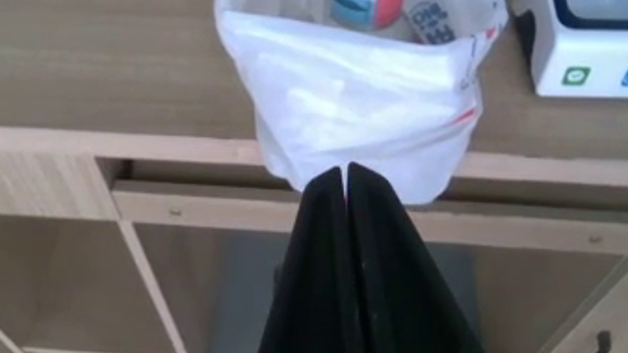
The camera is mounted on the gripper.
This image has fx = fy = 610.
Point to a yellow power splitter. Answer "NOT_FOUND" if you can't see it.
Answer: NOT_FOUND
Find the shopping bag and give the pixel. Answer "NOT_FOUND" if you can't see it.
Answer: (339, 90)
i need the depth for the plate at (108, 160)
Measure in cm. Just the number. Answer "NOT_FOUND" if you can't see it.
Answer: NOT_FOUND
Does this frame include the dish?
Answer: no
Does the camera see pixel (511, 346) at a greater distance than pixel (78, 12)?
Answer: yes
